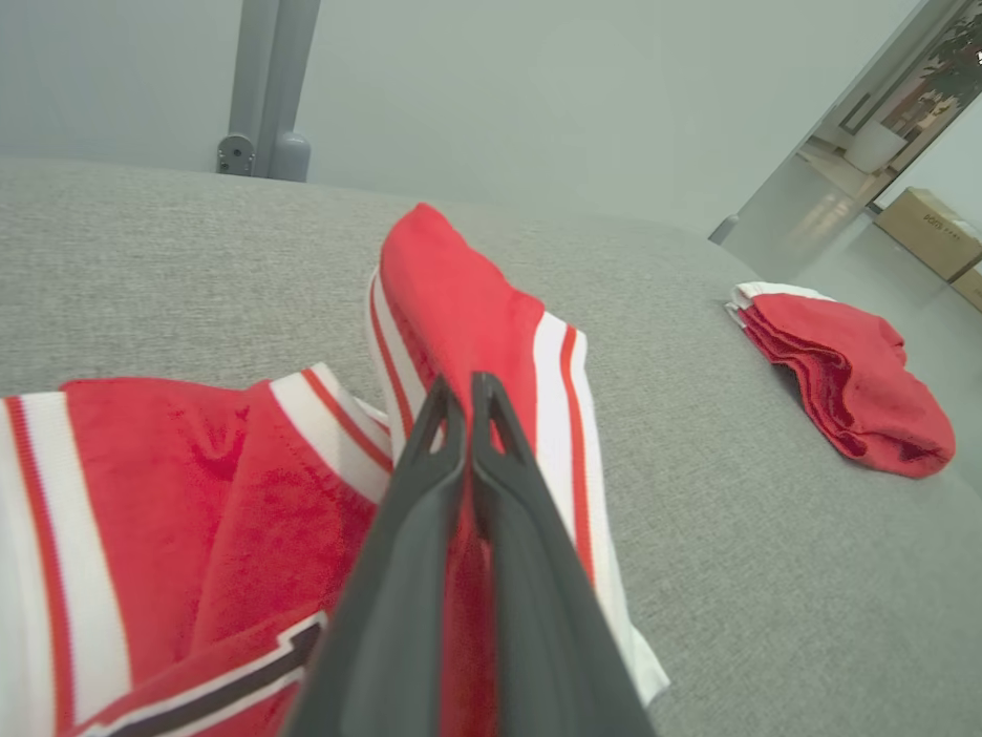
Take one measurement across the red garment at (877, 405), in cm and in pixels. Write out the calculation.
True size: about 16.7 cm
Opposite edges: (791, 292), (930, 474)
Size in pixels = sqrt((930 - 791)^2 + (474 - 292)^2) = 229 px
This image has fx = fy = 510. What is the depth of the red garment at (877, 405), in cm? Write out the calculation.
Distance = focal length * true size / size in pixels = 510 * 16.7 / 229 = 37.2 cm
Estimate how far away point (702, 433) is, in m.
0.27
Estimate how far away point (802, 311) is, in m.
0.39
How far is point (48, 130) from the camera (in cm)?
45.7
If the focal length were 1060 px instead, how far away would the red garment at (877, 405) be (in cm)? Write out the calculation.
Distance = focal length * true size / size in pixels = 1060 * 16.7 / 229 = 77.3 cm
